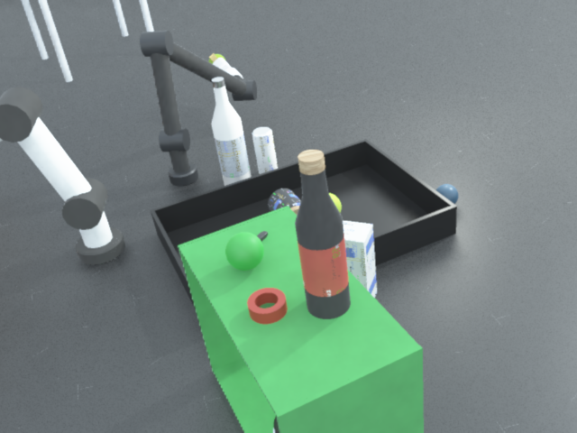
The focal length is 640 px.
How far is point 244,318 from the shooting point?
2.855ft

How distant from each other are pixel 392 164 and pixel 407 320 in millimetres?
499

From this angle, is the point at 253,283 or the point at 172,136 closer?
the point at 253,283

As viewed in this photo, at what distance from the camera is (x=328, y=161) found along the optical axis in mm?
1691

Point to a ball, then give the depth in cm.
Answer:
[244, 251], 92.2 cm

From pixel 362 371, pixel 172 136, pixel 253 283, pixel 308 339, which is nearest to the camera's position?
pixel 362 371

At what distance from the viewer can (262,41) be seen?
273.1 centimetres

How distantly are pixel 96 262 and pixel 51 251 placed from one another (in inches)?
6.13

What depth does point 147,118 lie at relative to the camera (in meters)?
2.20

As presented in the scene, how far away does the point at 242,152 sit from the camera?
1681mm

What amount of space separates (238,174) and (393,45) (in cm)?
111.4

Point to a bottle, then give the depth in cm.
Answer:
(229, 137), 164.0 cm

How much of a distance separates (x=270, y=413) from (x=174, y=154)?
871mm

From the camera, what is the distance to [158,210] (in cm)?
155.2

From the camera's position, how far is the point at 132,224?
65.03 inches

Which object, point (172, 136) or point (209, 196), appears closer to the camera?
point (209, 196)

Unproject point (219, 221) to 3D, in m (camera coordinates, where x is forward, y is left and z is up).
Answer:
(1.605, 0.172, -0.012)

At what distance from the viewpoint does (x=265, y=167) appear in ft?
5.69

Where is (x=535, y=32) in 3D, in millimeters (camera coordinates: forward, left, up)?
(2426, -944, 703)
